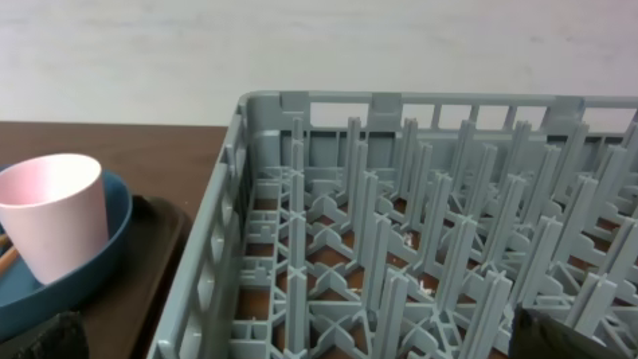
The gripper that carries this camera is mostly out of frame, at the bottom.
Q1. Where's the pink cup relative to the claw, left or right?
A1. left

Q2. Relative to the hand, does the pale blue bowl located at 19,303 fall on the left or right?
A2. left

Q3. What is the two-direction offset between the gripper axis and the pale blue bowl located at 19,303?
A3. 6.5 inches left, 4.0 inches down

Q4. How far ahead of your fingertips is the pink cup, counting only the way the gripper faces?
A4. about 7.2 inches

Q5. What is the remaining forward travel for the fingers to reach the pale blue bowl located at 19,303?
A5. about 5.4 inches

